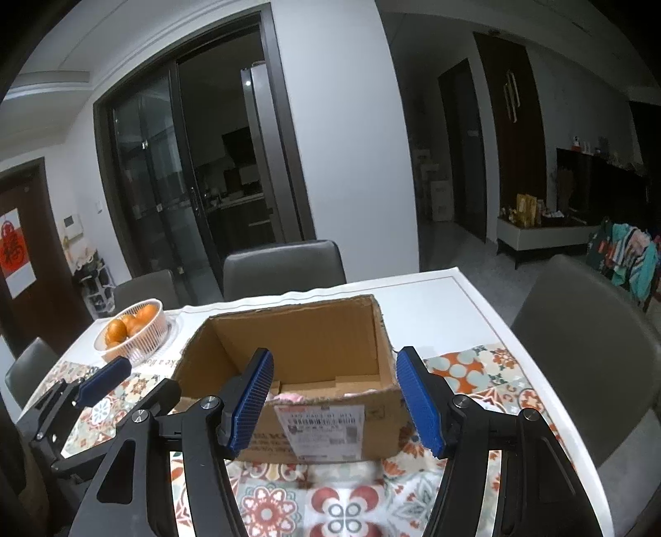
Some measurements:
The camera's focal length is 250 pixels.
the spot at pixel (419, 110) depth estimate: 9.2 ft
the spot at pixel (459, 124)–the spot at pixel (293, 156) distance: 7.9 ft
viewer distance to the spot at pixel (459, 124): 7.7 ft
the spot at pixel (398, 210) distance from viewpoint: 4.4 ft
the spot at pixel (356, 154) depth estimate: 4.0 ft
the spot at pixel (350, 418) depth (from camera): 0.6 ft
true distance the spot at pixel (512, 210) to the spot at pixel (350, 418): 8.0 ft
